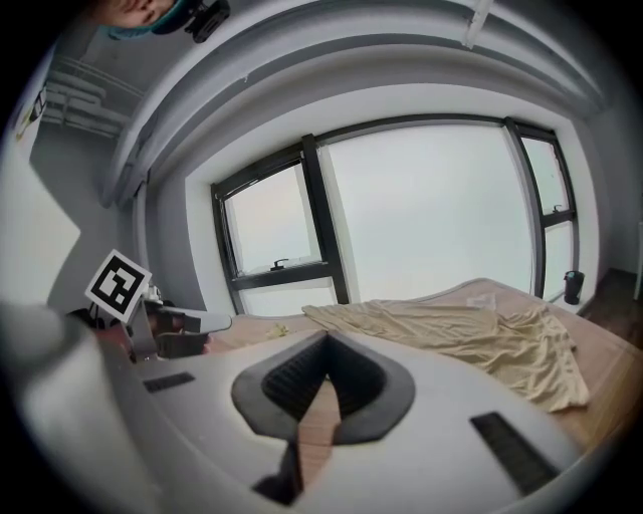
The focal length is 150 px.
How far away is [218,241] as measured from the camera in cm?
110.9

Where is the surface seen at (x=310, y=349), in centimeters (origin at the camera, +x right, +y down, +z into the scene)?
(-0.9, 5.9, 8.4)

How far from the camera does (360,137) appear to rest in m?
0.883

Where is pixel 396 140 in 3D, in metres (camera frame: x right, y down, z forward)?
(0.481, -0.782, 0.830)

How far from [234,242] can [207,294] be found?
1.574 feet

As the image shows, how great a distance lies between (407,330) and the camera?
1.252 feet

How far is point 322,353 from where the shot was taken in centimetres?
9.4

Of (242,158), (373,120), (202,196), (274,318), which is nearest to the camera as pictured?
(274,318)

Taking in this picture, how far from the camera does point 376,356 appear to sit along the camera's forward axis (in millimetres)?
69

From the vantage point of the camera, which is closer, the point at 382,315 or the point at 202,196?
the point at 382,315

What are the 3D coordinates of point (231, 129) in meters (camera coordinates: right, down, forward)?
(-0.602, -0.807, 0.710)

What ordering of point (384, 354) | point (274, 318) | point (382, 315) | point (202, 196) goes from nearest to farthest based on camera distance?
point (384, 354), point (382, 315), point (274, 318), point (202, 196)

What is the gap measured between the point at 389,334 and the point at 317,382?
0.370 m

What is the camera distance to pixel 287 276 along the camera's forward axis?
105.1 centimetres

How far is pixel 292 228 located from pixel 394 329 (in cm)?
90.0

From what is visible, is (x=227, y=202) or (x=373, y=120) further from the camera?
(x=227, y=202)

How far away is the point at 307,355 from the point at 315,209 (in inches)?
35.58

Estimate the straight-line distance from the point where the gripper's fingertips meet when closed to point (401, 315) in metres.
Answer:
0.477

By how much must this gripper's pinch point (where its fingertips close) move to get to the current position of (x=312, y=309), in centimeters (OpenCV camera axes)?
(-5.2, 20.3, 57.4)

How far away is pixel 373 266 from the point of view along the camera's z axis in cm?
95.9

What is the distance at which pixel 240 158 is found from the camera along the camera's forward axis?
0.903 m

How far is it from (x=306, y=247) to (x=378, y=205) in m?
0.559

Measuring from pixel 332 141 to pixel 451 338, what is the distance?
1214 mm

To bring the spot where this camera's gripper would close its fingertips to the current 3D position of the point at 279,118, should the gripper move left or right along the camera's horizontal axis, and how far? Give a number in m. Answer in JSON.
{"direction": "left", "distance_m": 0.247}

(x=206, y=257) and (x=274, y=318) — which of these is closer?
(x=274, y=318)

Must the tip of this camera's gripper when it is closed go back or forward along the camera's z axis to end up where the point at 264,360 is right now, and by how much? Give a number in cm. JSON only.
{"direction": "back", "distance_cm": 4.2}

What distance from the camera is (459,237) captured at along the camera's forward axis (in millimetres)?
803
